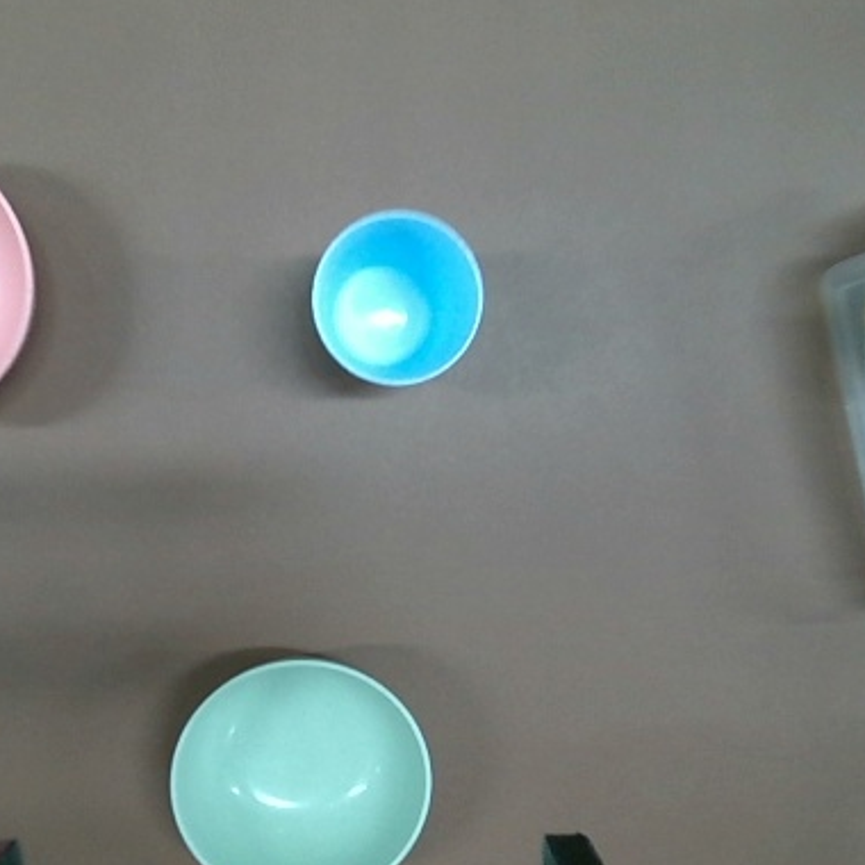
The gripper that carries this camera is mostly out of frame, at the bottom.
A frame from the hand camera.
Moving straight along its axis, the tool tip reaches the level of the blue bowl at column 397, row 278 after 0.31 meters.
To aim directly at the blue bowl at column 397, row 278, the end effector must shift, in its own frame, up.
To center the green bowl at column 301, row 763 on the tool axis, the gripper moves 0.01 meters to the left and 0.11 meters down.
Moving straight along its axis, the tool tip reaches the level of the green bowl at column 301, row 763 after 0.33 meters.
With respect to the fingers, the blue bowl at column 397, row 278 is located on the right.
